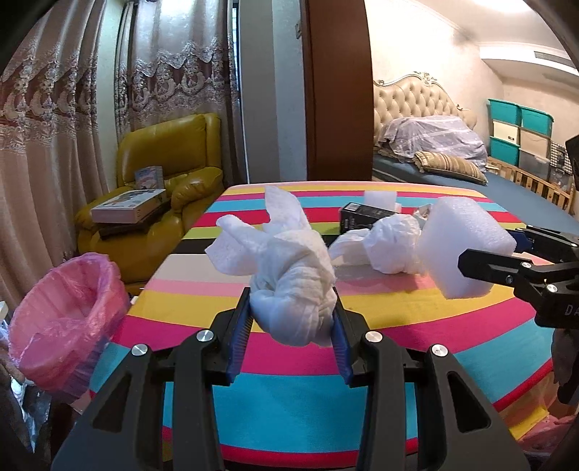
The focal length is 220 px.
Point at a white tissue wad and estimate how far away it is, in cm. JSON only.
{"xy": [292, 298], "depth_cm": 9.1}
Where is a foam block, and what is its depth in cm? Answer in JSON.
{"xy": [457, 224], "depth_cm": 12.7}
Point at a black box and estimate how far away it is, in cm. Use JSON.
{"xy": [354, 215], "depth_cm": 31.1}
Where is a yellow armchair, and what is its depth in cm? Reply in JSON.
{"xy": [185, 146], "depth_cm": 127.5}
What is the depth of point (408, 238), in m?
0.215
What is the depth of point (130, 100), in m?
1.221
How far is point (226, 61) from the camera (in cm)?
125.4
